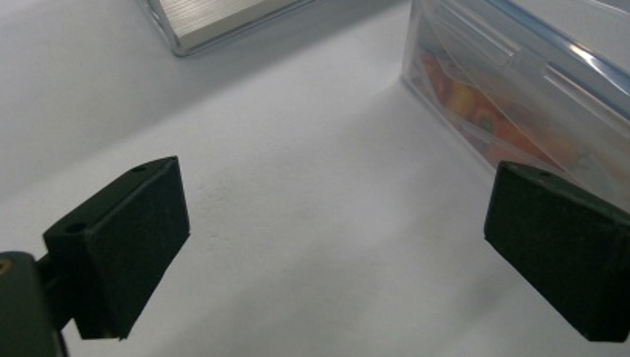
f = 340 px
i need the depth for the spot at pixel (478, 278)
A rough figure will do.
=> It's roughly 5 in from the lens.
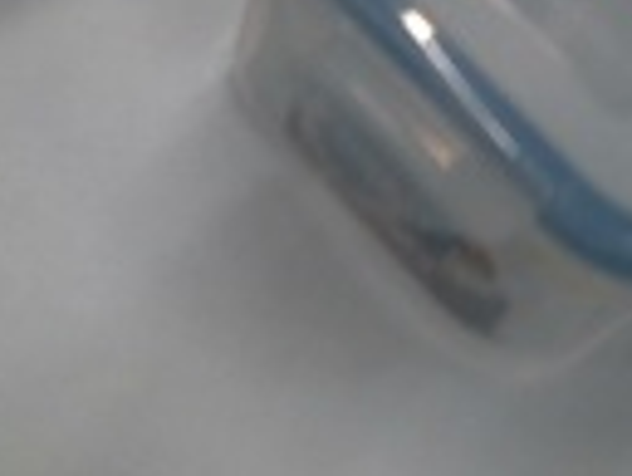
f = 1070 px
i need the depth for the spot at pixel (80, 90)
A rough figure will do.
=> It's roughly 7 in from the lens.
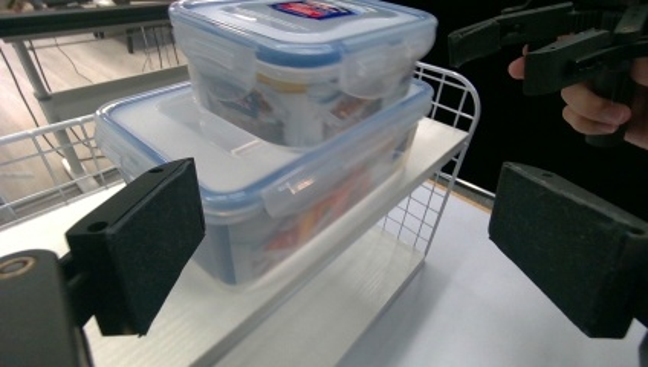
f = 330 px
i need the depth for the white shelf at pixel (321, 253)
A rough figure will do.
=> It's roughly 8 in from the lens.
